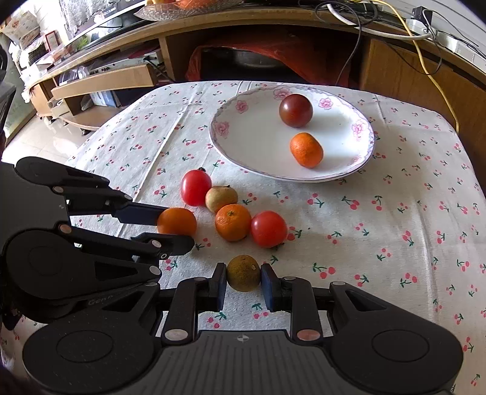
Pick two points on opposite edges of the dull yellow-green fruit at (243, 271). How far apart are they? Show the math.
Actual size ≈ 2.4 cm
Opposite edges: (243, 255), (243, 292)
Apparent size = 292 − 255 = 37 px
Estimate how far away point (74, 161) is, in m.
0.300
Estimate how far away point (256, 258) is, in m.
0.182
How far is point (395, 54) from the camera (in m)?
0.229
